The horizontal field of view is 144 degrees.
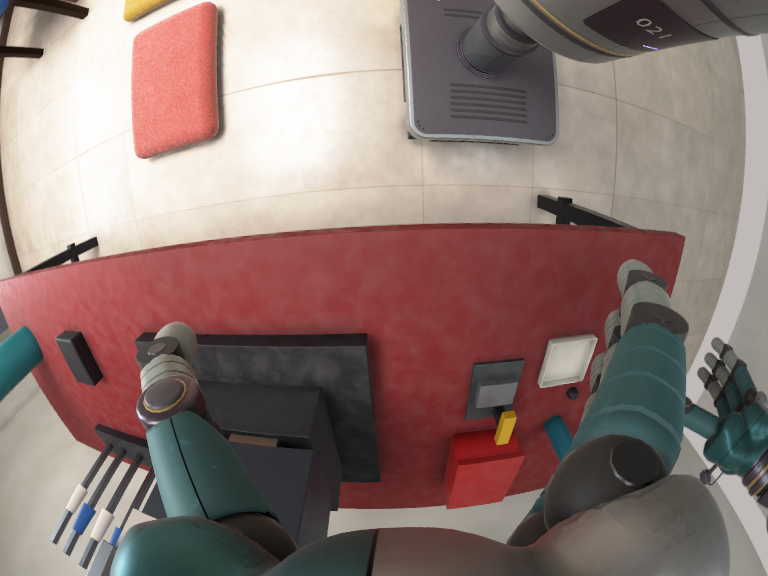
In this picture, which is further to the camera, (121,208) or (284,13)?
(121,208)

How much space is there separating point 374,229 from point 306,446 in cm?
40.5

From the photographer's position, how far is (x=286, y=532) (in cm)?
7.1

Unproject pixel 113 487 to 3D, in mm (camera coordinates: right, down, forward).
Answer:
(-1494, 1102, 950)

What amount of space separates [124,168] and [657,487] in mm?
1923

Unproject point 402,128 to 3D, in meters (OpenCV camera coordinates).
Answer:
(0.075, -0.642, 1.118)

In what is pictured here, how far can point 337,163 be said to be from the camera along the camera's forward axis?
1.178 metres

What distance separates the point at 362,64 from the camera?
3.287 feet

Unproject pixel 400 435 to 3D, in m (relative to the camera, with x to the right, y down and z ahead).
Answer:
(0.043, 0.380, 0.726)

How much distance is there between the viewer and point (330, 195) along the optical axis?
1234 mm

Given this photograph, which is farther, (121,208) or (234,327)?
(121,208)

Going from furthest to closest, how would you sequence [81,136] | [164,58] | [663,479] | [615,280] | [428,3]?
1. [81,136]
2. [164,58]
3. [428,3]
4. [615,280]
5. [663,479]

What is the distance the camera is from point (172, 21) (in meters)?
0.746

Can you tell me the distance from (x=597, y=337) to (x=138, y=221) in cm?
200.6

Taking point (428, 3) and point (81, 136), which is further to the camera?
point (81, 136)

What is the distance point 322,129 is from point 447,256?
91.0 cm

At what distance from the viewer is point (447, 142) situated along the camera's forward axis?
113.9cm

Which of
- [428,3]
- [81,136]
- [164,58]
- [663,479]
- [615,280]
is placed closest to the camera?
[663,479]

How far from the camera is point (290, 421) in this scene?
1.660 feet

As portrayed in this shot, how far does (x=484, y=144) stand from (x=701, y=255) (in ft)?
6.033

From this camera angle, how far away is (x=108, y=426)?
0.825 metres

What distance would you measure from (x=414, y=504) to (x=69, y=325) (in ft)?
4.408

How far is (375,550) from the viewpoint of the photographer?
33mm
